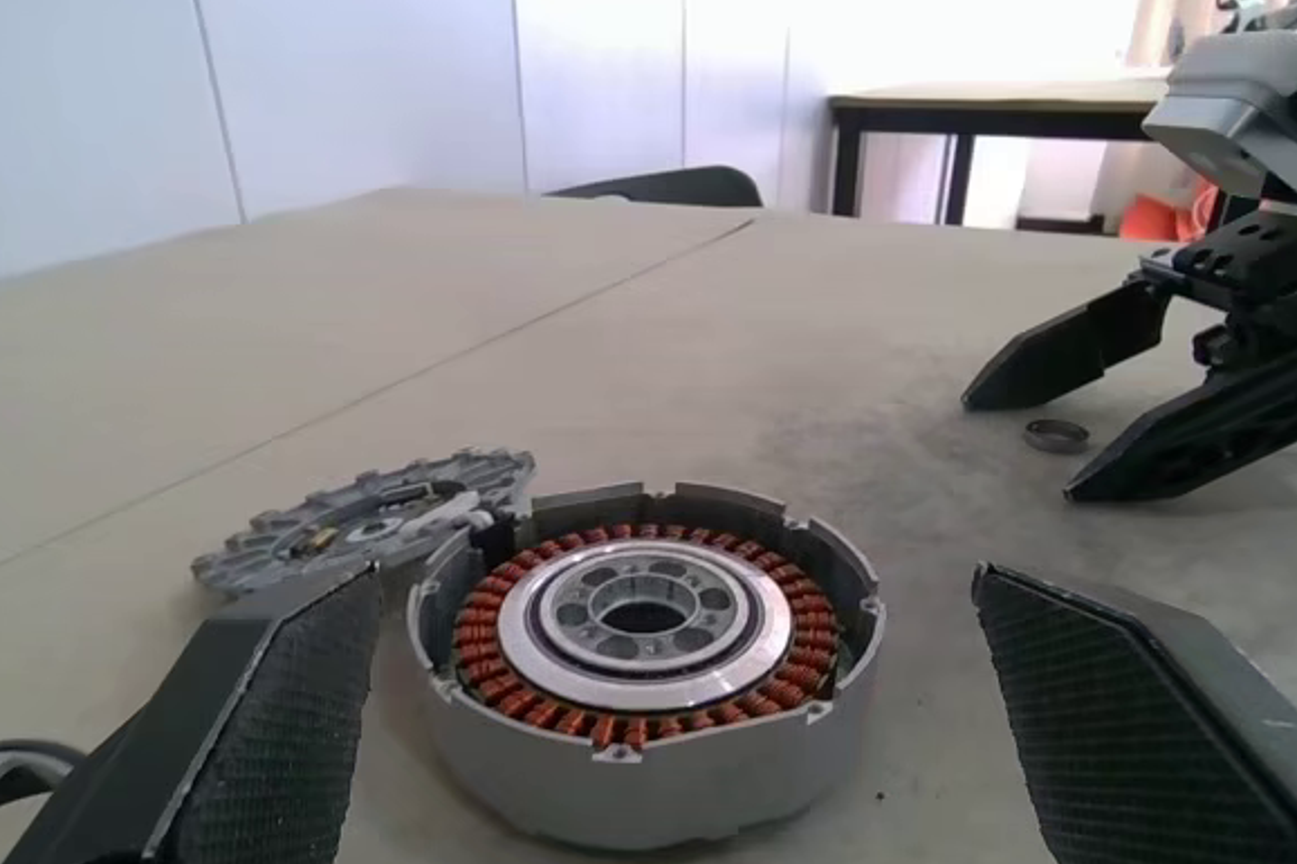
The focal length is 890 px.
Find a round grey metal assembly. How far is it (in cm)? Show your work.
Location: (333, 517)
Opposite edges: (193, 564), (525, 485)
Size in pixels = √((525 − 193)² + (564 − 485)²) = 341 px
True size ≈ 8.8 cm
Depth = focal length × true size ÷ size in pixels = 890 × 8.8 ÷ 341 = 23.0 cm
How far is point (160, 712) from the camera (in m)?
0.067
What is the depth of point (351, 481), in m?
0.282
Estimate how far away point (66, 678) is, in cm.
19.9
